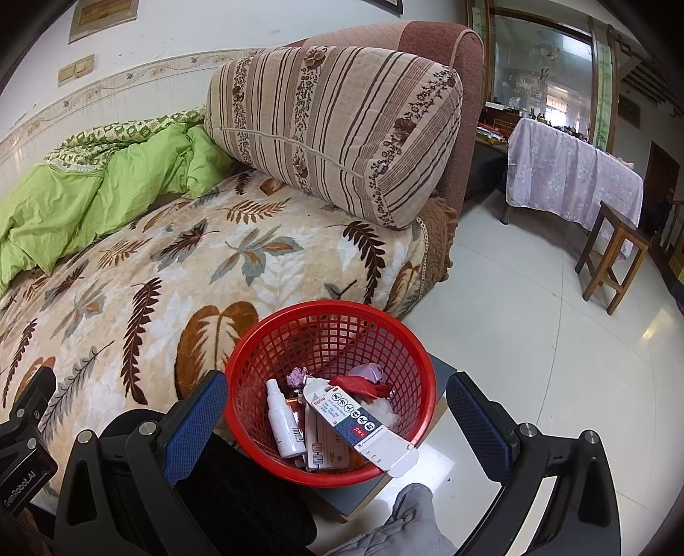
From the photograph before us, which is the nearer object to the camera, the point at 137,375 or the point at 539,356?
the point at 137,375

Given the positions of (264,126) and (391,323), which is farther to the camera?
(264,126)

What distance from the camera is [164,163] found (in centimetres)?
60.2

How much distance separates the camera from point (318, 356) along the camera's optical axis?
35.9 centimetres

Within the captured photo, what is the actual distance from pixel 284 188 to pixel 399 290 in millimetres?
416

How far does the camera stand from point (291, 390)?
0.331 m

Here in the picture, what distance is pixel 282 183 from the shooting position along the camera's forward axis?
2.267 feet

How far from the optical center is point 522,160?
1.137 metres

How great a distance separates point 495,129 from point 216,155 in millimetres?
2547

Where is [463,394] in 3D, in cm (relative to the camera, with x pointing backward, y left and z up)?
(-9.0, -5.0, -3.9)

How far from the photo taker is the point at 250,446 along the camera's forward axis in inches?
7.24

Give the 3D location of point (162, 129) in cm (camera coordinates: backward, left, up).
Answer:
(-62.7, 61.2, 57.9)

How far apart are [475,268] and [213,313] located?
1129 mm

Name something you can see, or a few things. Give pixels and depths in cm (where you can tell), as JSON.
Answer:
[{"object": "tiled floor", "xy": [535, 342], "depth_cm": 76.8}, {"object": "small white bottle", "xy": [284, 421], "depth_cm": 26.6}, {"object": "wooden stool", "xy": [611, 252]}, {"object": "striped cushion", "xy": [338, 128], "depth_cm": 39.4}, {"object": "red mesh basket", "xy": [329, 338]}, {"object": "cloth-covered table", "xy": [569, 180]}]

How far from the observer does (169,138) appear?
607 mm

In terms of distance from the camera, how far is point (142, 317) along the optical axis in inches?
11.68

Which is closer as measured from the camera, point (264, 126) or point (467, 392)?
point (467, 392)

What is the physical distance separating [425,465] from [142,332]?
26.37 inches
